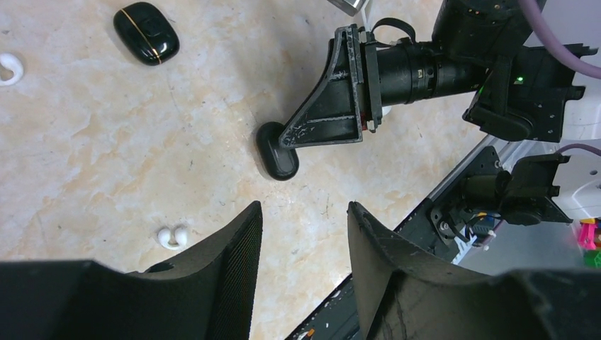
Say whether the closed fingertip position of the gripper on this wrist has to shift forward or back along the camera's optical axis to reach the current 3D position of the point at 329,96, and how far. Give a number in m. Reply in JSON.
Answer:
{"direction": "forward", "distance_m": 0.134}

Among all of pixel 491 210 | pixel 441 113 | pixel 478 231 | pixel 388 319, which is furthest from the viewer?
pixel 478 231

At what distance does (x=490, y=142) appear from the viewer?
0.551 m

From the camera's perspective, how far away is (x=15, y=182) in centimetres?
24.8

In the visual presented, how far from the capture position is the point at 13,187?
24.8 cm

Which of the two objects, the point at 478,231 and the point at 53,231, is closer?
the point at 53,231

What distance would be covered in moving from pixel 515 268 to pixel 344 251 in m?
0.399

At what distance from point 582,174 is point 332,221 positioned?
29.5 centimetres

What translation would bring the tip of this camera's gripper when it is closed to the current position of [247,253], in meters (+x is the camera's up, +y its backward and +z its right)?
(-0.010, 0.042, -0.020)

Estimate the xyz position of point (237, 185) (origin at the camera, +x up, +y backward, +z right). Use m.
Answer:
(-0.017, -0.336, -0.074)

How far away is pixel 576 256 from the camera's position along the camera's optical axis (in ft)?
2.279

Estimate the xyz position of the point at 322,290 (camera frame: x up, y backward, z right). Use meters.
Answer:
(-0.152, -0.387, 0.022)

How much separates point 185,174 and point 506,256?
1.913 feet

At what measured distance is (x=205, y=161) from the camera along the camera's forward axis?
0.319 m

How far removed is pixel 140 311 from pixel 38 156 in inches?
11.53

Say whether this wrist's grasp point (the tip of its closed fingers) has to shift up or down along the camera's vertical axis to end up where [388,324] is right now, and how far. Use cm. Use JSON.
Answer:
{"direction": "down", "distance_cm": 2.0}

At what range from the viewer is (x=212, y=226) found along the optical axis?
1.060 ft

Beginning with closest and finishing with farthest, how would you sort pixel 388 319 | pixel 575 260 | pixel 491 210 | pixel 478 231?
1. pixel 388 319
2. pixel 491 210
3. pixel 478 231
4. pixel 575 260

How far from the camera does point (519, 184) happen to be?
0.403m

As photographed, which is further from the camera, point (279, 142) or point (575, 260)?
point (575, 260)

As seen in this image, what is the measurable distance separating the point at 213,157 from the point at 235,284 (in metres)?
0.250

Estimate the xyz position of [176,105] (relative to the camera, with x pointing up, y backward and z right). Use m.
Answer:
(0.064, -0.306, -0.130)

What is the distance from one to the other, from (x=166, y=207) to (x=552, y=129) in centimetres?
36.3

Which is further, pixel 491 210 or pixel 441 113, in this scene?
pixel 441 113

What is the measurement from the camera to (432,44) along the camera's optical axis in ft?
0.914

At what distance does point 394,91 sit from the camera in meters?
0.291

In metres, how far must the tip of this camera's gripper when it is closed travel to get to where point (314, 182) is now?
0.232
